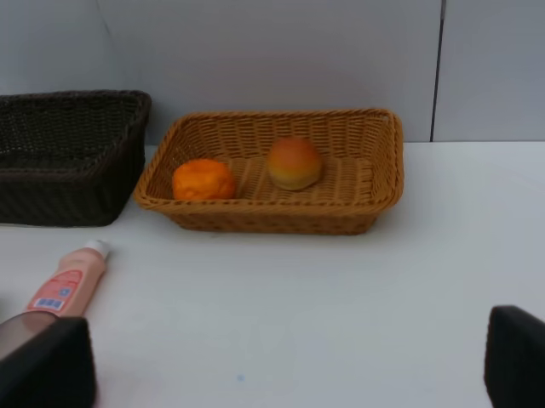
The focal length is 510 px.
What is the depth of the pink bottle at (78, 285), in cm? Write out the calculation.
Real span ≈ 4.4 cm
Edge pixels: (57, 270), (91, 295)
Apparent span = √((91 - 57)² + (295 - 270)²) = 42 px
Depth = focal length · real span / apparent span = 510 · 4.4 / 42 = 53.4 cm
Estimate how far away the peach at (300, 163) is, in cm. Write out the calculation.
Real span ≈ 6.7 cm
Edge pixels: (266, 163), (322, 163)
Apparent span = 322 - 266 = 56 px
Depth = focal length · real span / apparent span = 510 · 6.7 / 56 = 61.0 cm
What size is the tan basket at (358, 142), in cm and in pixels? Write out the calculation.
Real span ≈ 29.0 cm
Edge pixels: (144, 172), (403, 172)
Apparent span = 403 - 144 = 259 px
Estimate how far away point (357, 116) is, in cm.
63.9
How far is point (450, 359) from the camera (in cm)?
43.9
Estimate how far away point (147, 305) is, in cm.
52.8
